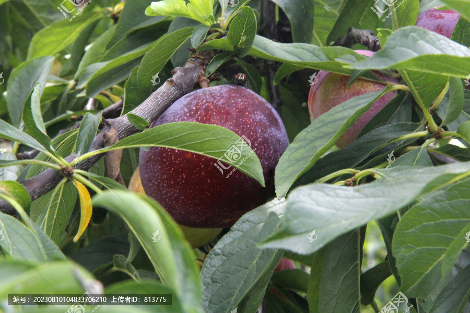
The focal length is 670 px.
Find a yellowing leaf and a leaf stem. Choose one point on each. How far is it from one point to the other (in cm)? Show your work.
Yellowing leaf: at (83, 208), depth ≈ 27.3 cm
Leaf stem: at (420, 101), depth ≈ 28.6 cm
Difference across the image ≈ 14.8 cm
Depth difference = 28.6 - 27.3 = 1.3 cm
Distance = sqrt(difference across the image^2 + depth difference^2) = sqrt(14.8^2 + 1.3^2) = 14.9 cm
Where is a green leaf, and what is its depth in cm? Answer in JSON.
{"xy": [193, 143], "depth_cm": 25.9}
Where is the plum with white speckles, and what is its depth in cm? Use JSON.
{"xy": [200, 172], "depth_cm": 27.7}
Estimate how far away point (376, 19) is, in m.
0.376
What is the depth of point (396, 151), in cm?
29.6
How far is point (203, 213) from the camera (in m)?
0.287
